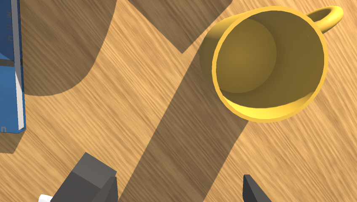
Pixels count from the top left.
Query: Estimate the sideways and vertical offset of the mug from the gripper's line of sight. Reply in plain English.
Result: Approximately 95 mm to the right and 58 mm up.
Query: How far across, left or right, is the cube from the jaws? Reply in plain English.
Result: I'd say 96 mm to the left.
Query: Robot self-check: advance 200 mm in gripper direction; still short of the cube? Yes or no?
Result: no
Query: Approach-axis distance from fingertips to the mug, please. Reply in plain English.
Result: 145 mm ahead.
